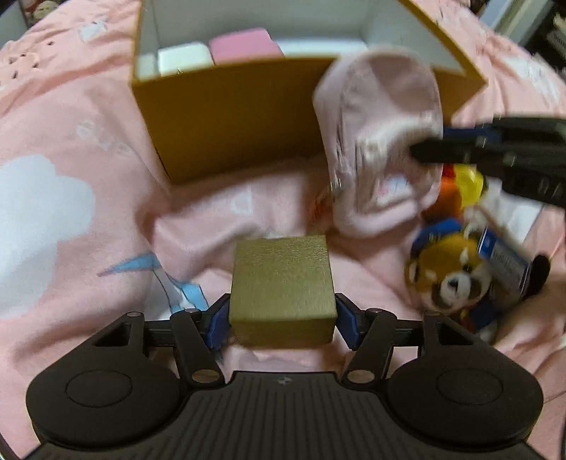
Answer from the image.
For my depth test, please say which of point (258, 27) and point (200, 54) is the farther object.
point (258, 27)
Report the depth value at point (88, 92).
about 13.4 cm
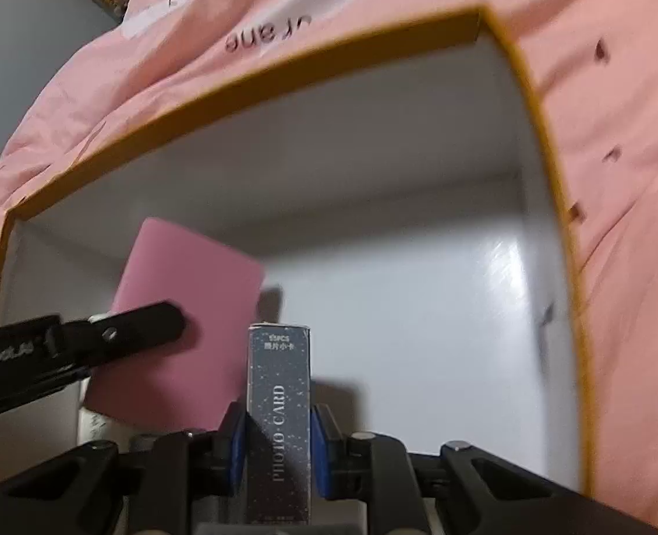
For my depth test, please say which of point (263, 502) and point (514, 197) is the farther object.
point (514, 197)
Report the depth value at point (71, 276).
about 24.6 cm
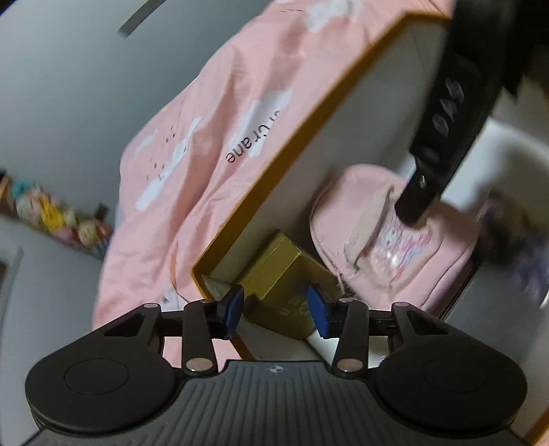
For my depth test, please say which of point (495, 196) and point (340, 18) is the farther object.
point (340, 18)
Report the depth value at point (444, 132).
about 7.6 cm
